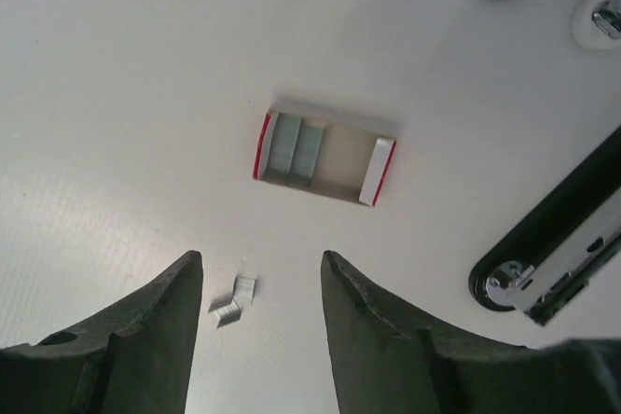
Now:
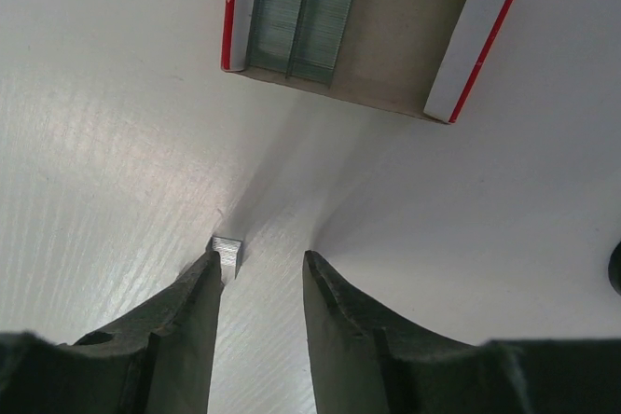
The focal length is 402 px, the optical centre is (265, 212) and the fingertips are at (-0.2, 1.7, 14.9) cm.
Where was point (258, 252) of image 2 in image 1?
[268, 287]
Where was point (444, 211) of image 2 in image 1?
[374, 257]
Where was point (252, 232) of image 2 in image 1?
[263, 274]
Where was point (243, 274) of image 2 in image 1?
[257, 303]
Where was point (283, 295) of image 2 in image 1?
[284, 317]
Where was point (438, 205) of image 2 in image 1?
[371, 253]
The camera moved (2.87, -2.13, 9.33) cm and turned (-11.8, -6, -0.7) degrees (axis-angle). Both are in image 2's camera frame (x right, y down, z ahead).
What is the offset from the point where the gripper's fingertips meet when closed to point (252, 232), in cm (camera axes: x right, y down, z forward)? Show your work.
Same point in image 1: (263, 274)
Lens distortion: small
Without the rotation = (263, 274) rotated by (11.8, 6, 0.7) degrees = (305, 191)
Disparity in x = 305 − 252 = 53 px
Pixels from centre = 305 − 265 = 40 px
Depth = (focal length × move right − pixels from centre × move ahead) / disparity = (402 × 2.87 − 40 × 9.33) / 53 = (1153.74 − 373.2) / 53 = 780.54 / 53 = 14.7 cm
Right of the camera = (x − centre x) × depth / focal length = (252 − 265) × 14.7 / 402 = -0.5 cm
Down from the camera = (y − centre y) × depth / focal length = (232 − 212) × 14.7 / 402 = 0.7 cm
From the fingertips = (right, down, depth) − fingertips = (-0.5, 0.7, 14.7) − (-0.2, 1.7, 14.9) = (-0.3, -1.0, -0.2) cm
If I closed now, would that point be between the fingertips? maybe
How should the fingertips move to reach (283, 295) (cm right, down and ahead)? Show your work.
Same point in image 1: (284, 317)
Lens distortion: small
Without the rotation = (284, 317) rotated by (11.8, 6, 0.7) degrees = (325, 233)
Disparity in y = 233 − 295 = -62 px
Pixels from centre = 233 − 212 = 21 px
Depth = (focal length × move down − pixels from centre × move ahead) / disparity = (402 × (-2.13) − 21 × 9.33) / (-62) = (-856.26 − 195.93) / (-62) = -1052.19 / (-62) = 17.0 cm
Right of the camera = (x − centre x) × depth / focal length = (283 − 265) × 17.0 / 402 = 0.8 cm
Down from the camera = (y − centre y) × depth / focal length = (295 − 212) × 17.0 / 402 = 3.5 cm
From the fingertips = (right, down, depth) − fingertips = (0.8, 3.5, 17.0) − (-0.2, 1.7, 14.9) = (1.0, 1.8, 2.1) cm
If I closed now, would that point be between the fingertips? no
